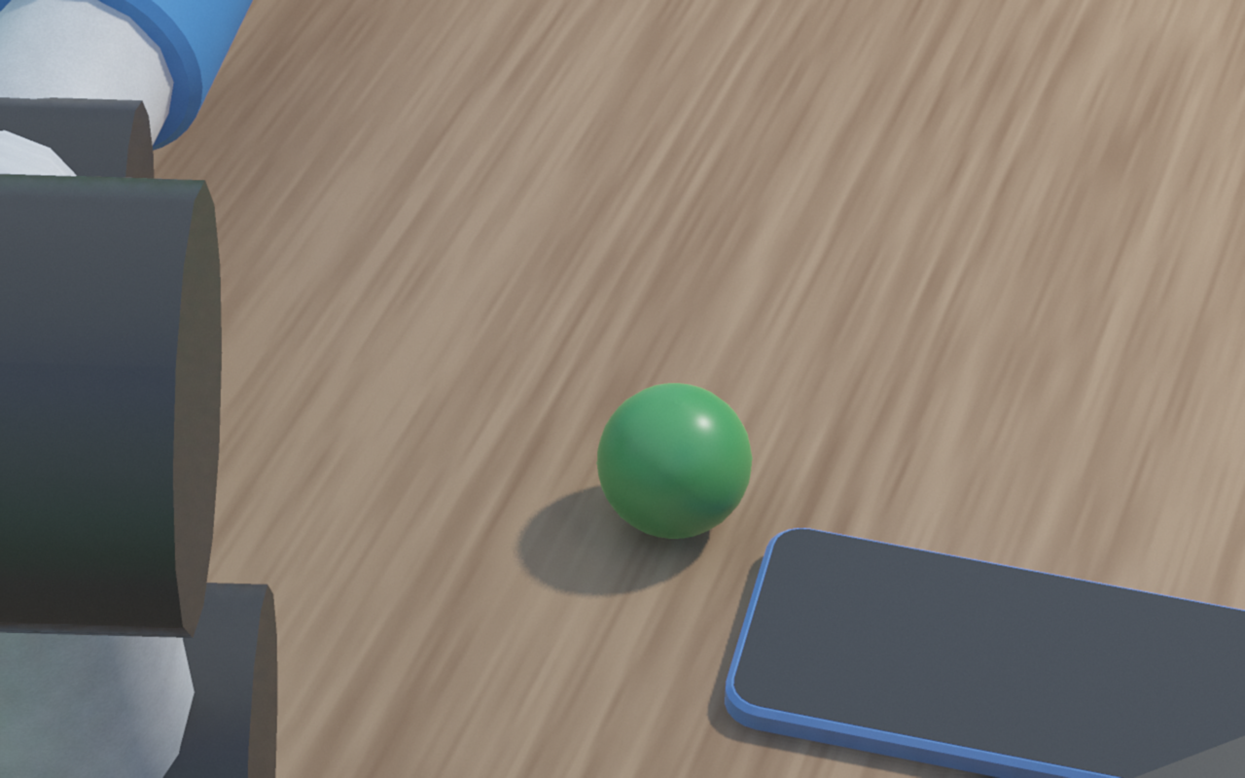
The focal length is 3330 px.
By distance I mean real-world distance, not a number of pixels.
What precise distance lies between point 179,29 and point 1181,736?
34.2 cm

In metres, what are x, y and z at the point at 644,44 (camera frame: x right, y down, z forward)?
(0.007, -0.115, 1.113)

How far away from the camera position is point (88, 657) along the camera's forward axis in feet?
1.885

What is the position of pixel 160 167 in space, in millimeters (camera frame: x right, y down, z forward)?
(-145, -70, 1050)

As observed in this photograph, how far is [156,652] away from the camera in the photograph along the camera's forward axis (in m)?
0.603

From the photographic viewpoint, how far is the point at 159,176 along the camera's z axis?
1047mm

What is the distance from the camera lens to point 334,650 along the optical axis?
88.9 centimetres

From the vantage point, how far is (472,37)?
1112mm

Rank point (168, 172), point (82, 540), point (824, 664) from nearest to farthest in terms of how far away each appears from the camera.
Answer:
point (82, 540)
point (824, 664)
point (168, 172)

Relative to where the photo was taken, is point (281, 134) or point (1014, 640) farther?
point (281, 134)

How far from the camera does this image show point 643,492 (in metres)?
0.903

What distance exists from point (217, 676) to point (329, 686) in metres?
0.225

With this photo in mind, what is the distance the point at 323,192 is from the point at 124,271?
1.776 feet

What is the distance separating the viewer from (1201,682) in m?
0.881

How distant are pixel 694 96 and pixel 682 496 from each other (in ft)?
0.746

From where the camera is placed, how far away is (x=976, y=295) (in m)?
1.017

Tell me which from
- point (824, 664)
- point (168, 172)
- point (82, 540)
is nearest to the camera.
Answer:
point (82, 540)

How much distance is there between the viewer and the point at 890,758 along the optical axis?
0.867 meters

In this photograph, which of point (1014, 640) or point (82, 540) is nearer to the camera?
point (82, 540)

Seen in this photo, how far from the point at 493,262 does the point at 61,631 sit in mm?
497

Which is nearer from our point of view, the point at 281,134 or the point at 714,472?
the point at 714,472

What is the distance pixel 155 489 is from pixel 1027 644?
0.431 m

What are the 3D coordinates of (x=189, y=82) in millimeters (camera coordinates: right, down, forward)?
(-124, -88, 958)
